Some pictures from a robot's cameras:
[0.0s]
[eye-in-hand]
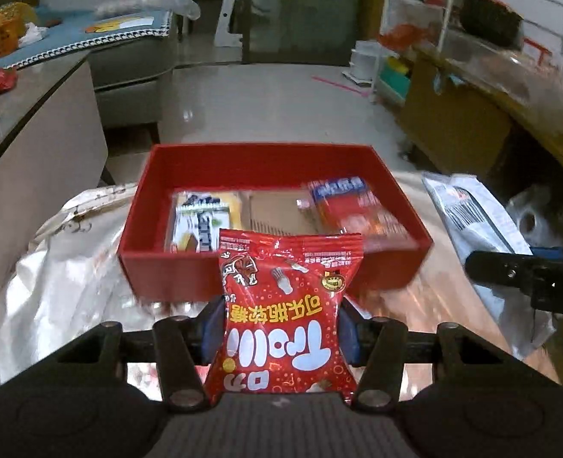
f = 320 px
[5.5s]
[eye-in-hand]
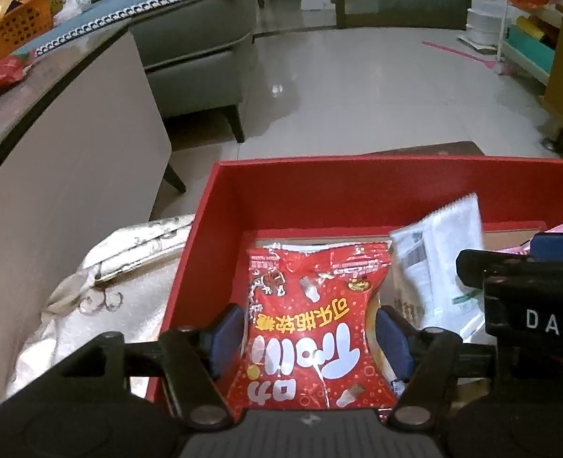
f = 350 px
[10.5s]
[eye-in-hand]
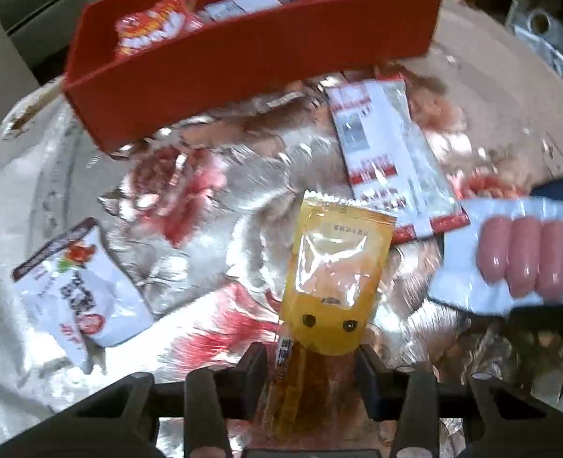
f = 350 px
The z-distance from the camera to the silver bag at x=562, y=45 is 419 mm.
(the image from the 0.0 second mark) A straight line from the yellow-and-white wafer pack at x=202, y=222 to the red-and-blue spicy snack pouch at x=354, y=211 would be 151 mm long.
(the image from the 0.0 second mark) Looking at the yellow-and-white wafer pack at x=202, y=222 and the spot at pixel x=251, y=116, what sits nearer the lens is the yellow-and-white wafer pack at x=202, y=222.
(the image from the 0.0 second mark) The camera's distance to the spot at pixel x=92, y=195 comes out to 383 mm.
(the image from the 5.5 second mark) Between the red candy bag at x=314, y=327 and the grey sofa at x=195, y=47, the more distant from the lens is the grey sofa.
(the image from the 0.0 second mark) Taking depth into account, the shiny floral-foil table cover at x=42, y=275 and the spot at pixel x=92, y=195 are 142 mm apart.
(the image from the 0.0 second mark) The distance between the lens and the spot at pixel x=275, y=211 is 400 mm.
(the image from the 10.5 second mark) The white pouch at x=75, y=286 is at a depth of 174 mm.
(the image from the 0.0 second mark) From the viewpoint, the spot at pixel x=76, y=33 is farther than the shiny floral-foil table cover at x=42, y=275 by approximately 378 mm.
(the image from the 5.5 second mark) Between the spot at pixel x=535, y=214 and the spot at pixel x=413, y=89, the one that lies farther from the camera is the spot at pixel x=413, y=89.
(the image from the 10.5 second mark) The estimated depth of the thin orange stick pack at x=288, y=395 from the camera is 138 mm.
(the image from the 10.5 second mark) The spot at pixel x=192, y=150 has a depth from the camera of 232 mm.
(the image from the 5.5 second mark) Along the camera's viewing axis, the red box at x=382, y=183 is 236 mm out.
